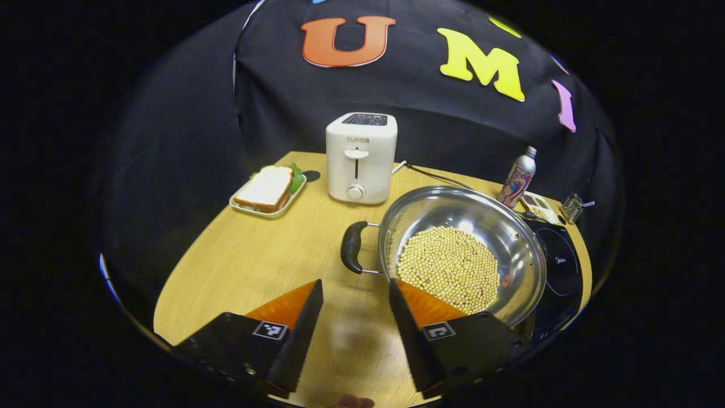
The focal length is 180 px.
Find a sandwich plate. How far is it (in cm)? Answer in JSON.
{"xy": [242, 208], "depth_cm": 28.4}
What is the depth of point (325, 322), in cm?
16.9
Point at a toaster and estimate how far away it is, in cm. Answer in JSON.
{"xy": [361, 134], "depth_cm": 25.1}
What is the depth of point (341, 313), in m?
0.18
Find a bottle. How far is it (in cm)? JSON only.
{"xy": [510, 187], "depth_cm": 33.6}
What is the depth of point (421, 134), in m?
0.52
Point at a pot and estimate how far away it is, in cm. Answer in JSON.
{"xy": [436, 205], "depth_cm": 27.5}
